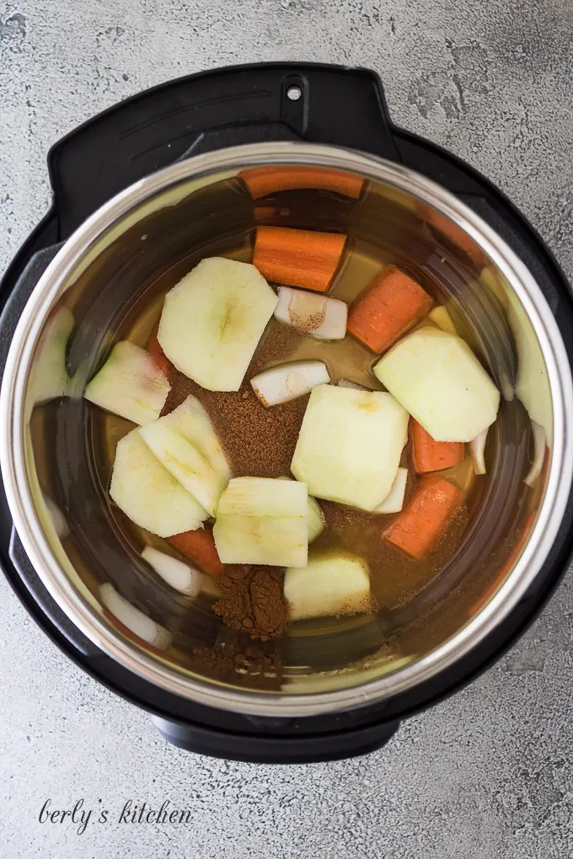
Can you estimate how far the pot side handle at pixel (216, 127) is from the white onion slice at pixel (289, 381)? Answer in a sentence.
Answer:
The distance of the white onion slice at pixel (289, 381) from the pot side handle at pixel (216, 127) is about 13.5 centimetres.
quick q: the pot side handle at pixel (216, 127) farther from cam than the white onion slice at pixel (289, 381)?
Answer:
No.
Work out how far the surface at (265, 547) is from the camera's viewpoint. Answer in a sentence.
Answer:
From where the picture was taken, the surface at (265, 547) is about 42.0 centimetres away.
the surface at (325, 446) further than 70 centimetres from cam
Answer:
No.
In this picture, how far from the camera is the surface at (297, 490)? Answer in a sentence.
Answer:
The camera is separated from the surface at (297, 490) by 41.8 centimetres.
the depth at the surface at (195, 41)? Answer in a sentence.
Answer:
Seen from the camera, the surface at (195, 41) lies at a depth of 42.1 centimetres.
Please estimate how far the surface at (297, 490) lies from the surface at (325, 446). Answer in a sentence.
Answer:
From the surface at (297, 490) to the surface at (325, 446) it is 2.6 centimetres.
